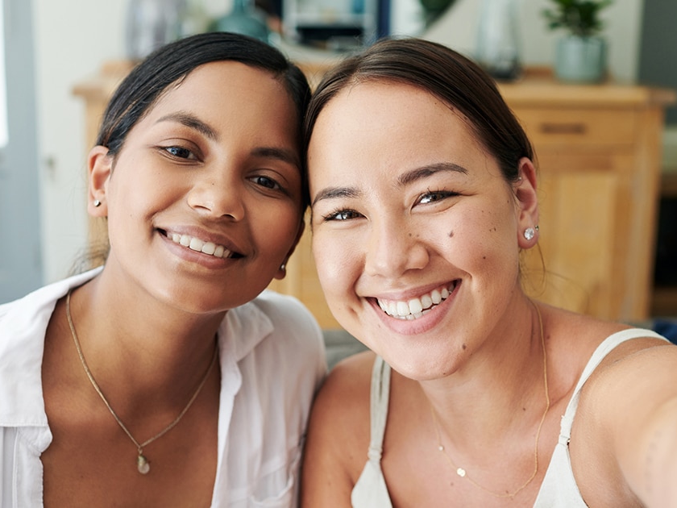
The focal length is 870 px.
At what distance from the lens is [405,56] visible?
4.07 ft

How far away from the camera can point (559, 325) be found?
4.52 feet

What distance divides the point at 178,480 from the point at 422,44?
2.60 ft

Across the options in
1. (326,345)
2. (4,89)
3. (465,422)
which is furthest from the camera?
(4,89)

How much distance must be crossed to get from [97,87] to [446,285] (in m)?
2.44

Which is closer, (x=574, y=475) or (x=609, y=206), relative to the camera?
(x=574, y=475)

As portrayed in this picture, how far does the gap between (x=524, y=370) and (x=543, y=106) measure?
2310 mm

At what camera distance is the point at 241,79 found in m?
1.30

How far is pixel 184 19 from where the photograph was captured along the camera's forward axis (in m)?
3.55

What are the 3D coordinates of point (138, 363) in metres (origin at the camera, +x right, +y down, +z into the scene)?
(-0.32, 0.18, 1.41)

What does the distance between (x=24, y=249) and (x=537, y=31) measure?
9.35ft

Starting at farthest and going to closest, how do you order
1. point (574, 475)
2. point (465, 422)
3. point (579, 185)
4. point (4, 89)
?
point (4, 89)
point (579, 185)
point (465, 422)
point (574, 475)

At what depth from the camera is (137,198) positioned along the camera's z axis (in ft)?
4.15

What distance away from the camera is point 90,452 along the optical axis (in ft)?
4.48

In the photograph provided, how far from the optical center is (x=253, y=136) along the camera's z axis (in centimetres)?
127

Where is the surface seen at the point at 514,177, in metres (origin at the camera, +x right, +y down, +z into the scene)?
(0.26, -0.11, 1.29)

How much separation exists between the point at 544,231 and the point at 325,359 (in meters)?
2.17

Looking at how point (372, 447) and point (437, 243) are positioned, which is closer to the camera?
point (437, 243)

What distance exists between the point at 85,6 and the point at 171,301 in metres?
3.10

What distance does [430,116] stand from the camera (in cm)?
119

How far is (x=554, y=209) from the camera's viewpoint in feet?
11.8

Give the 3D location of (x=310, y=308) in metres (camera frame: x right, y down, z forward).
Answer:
(-0.11, 0.23, 3.60)

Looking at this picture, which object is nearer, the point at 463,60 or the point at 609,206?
the point at 463,60
